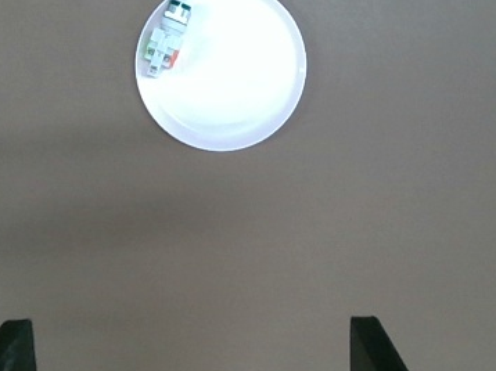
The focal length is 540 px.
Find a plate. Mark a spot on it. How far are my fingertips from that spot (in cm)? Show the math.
Where the fingertips would meet: pixel (192, 328), depth ~ 16.4 cm
Plate: pixel (232, 89), depth ~ 59.6 cm
Ahead = object depth - fingertip depth = 59.6 - 16.4 = 43.2 cm
Right of the fingertips ~ 1.6 cm
Down from the fingertips ~ -10.9 cm
Total distance = sqrt(ahead**2 + right**2 + down**2) = sqrt(43.2**2 + 1.6**2 + (-10.9)**2) = 44.6 cm
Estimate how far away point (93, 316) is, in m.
0.635
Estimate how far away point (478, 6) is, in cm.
58.7
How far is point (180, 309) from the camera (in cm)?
63.5
